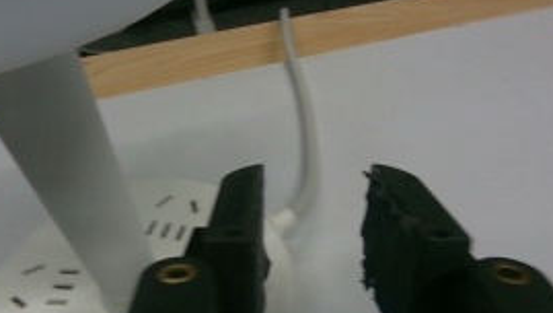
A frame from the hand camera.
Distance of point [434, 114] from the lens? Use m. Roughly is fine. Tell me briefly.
Around 0.28 m.
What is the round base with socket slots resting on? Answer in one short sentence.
It is resting on a white surface.
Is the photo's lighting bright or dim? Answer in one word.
Dim
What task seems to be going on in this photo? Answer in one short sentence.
An open gripper seems to be reaching toward a white object with power sockets.
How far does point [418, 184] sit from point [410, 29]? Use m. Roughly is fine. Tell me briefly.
~0.30 m
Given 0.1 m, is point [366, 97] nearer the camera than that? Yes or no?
No
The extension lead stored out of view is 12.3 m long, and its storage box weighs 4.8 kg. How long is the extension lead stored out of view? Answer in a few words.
12.3 m long
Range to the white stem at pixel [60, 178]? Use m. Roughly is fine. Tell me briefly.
Around 0.11 m.
